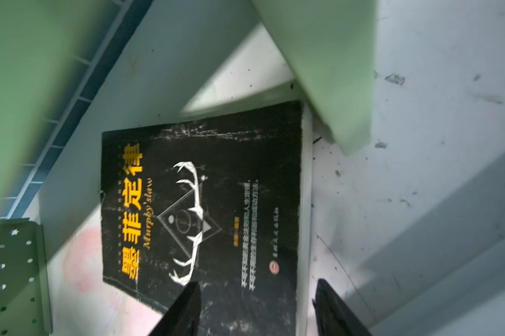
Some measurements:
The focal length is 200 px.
<question>I need the approach-axis distance from the fingertips to the black book at pixel column 211, row 205.</question>
<answer>Roughly 5.7 centimetres ahead of the tips.</answer>
<question>How far should you strafe to line up with the black book at pixel column 211, row 205?</question>
<answer>2.8 centimetres to the left to line up with the black book at pixel column 211, row 205.</answer>
